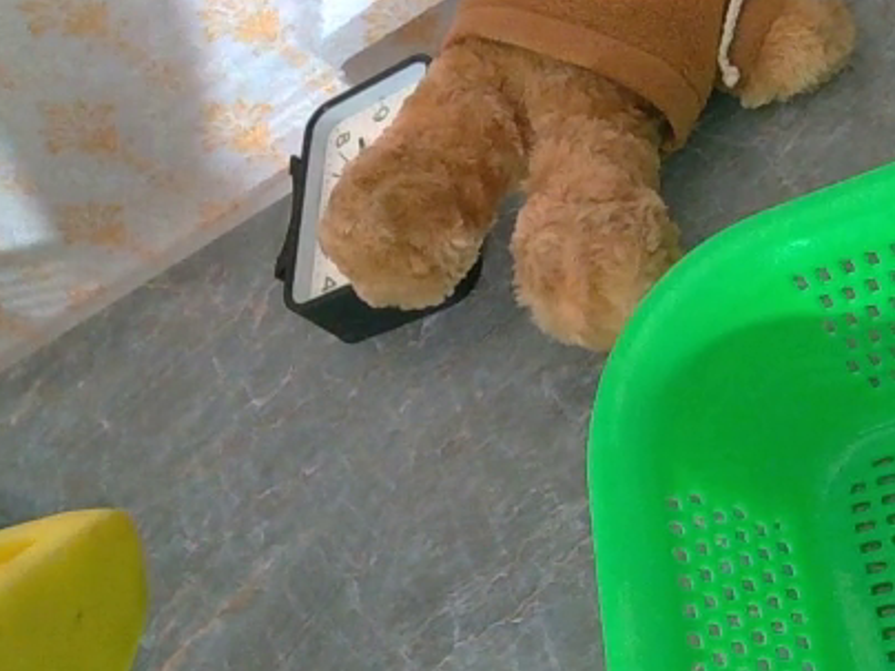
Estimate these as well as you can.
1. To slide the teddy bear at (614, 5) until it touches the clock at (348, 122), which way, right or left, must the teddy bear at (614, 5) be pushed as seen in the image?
left
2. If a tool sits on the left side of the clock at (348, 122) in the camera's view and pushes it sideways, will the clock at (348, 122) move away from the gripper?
no
